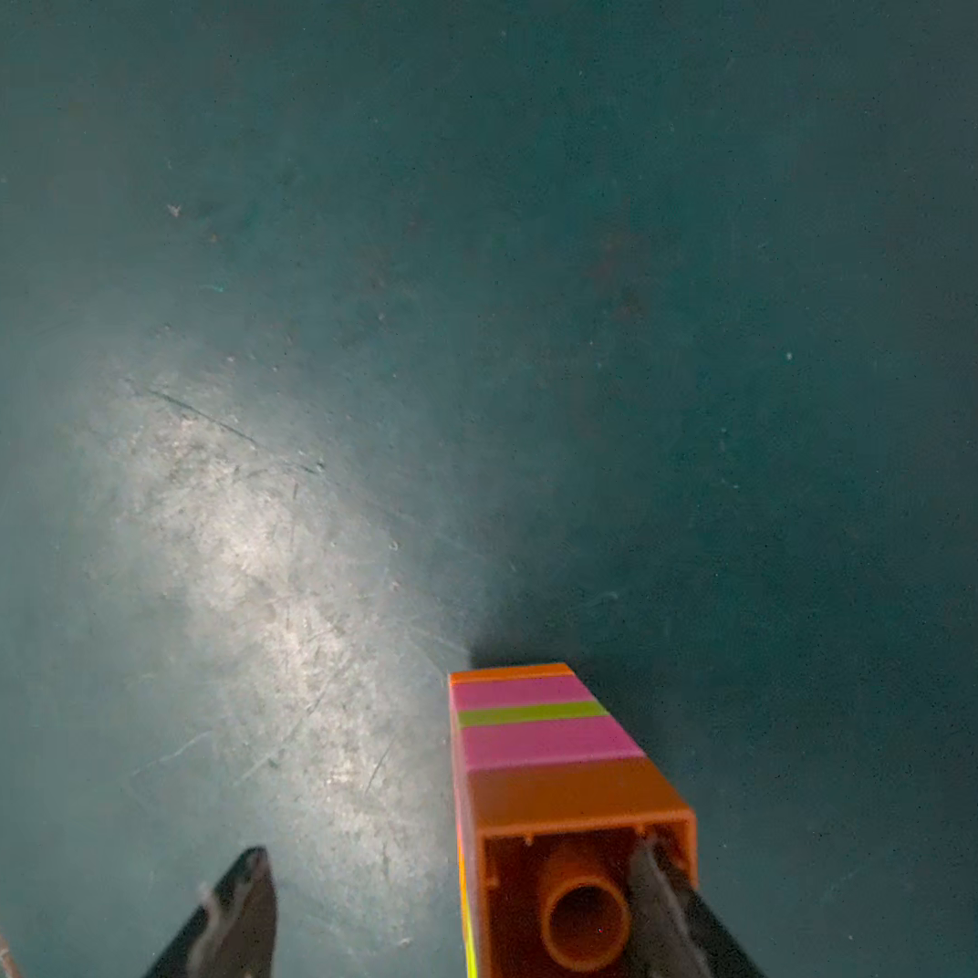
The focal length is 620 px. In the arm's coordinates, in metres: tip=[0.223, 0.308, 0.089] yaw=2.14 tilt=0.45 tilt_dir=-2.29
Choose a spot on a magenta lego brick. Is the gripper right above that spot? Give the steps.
Magenta lego brick: at (561, 739)
Where the gripper would land: (478, 718)
Gap right in the picture ≈ 0.020 m
Gap up in the picture ≈ 0.012 m, after correcting for the viewing angle (in raw pixels, the point is below the landing spot)
Picture right, in the arm's axes = (cos(yaw), sin(yaw)) = (cos(2.14), sin(2.14)) = (-0.539, 0.842)
Picture up, in the arm's axes = (-sin(yaw), cos(yaw)) = (-0.842, -0.539)
Move = gap right × picture right + gap up × picture up = 0.020 × (-0.539, 0.842) + 0.012 × (-0.842, -0.539) = (-0.021, 0.010) m
Goal = tip + move = (0.223, 0.308) + (-0.021, 0.010) = (0.202, 0.318) m
Distance to move = √((-0.021)² + 0.010²) = 0.023 m
Lined up (within 0.02 m)? 0.023 ≥ 0.02, so no
